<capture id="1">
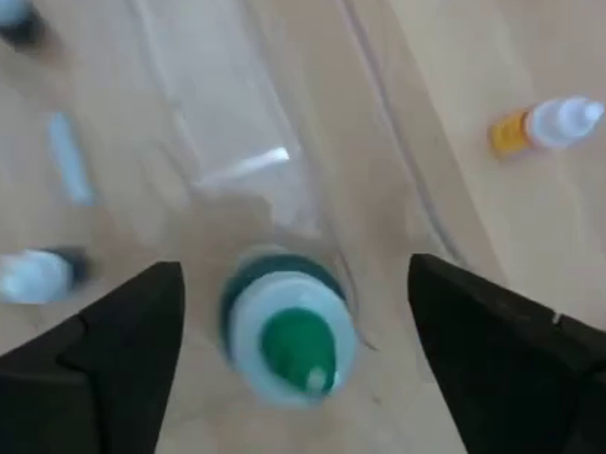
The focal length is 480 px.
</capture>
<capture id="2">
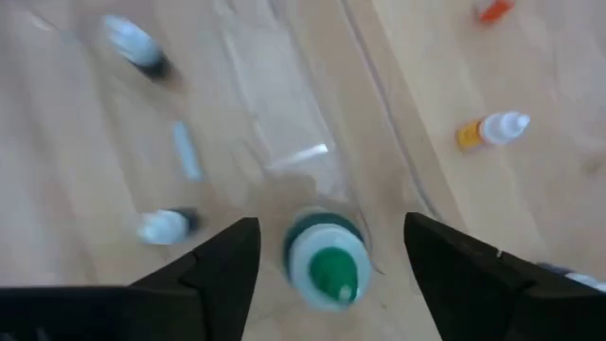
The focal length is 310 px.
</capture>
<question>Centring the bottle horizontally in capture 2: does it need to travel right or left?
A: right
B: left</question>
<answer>B</answer>
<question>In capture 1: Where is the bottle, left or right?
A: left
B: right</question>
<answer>B</answer>
